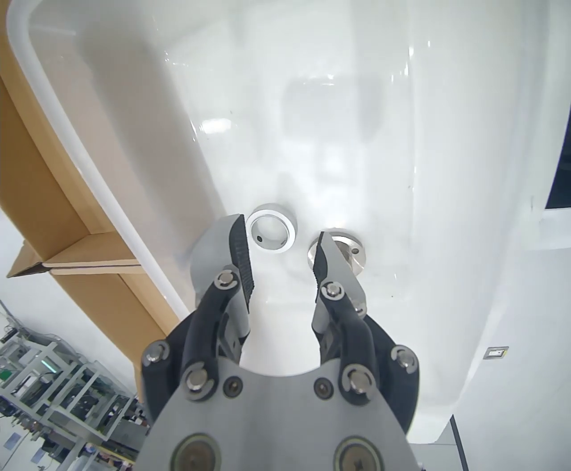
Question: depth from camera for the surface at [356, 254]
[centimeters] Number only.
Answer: 19.8

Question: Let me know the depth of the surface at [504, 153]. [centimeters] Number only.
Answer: 13.8

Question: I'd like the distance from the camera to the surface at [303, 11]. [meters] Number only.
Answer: 0.125

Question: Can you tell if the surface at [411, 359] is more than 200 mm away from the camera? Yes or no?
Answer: no

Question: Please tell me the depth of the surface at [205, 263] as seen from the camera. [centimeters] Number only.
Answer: 9.8

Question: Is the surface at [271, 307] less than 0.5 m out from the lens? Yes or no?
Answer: yes

